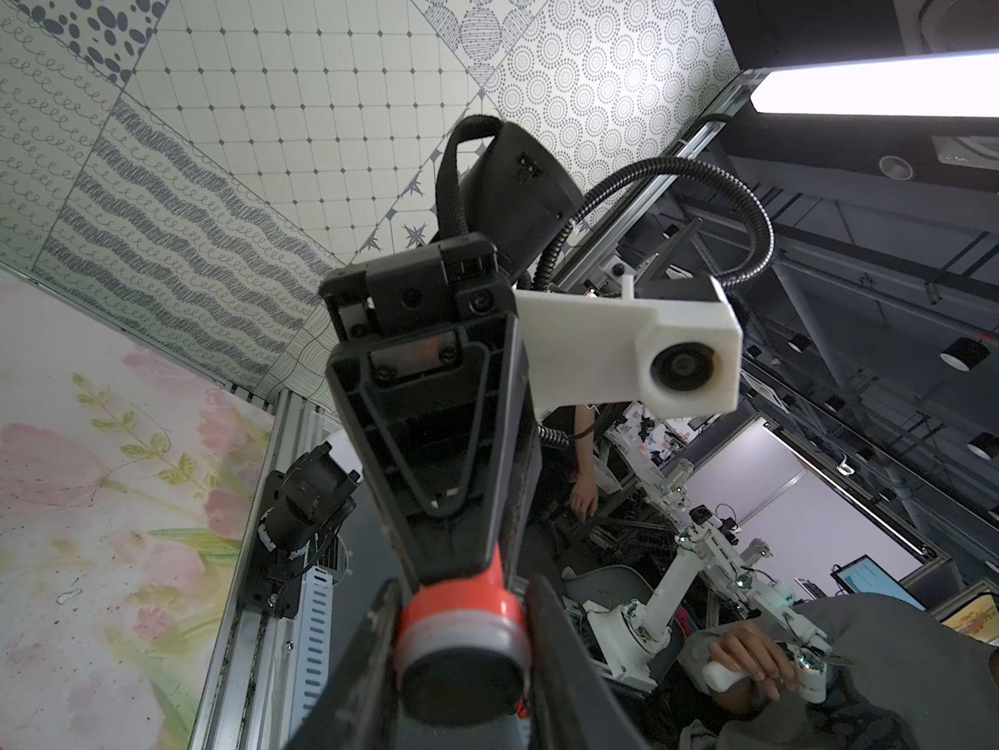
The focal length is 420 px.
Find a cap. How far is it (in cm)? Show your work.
Location: (461, 681)
Opposite edges: (393, 656), (525, 629)
Size in the image = √((525 − 393)² + (656 − 629)²) = 135 px
Physical size ≈ 2.4 cm
Distance = focal length × physical size ÷ size in the image = 420 × 2.4 ÷ 135 = 7.5 cm
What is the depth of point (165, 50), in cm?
54.8
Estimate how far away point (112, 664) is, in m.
0.360
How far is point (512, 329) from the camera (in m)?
0.134
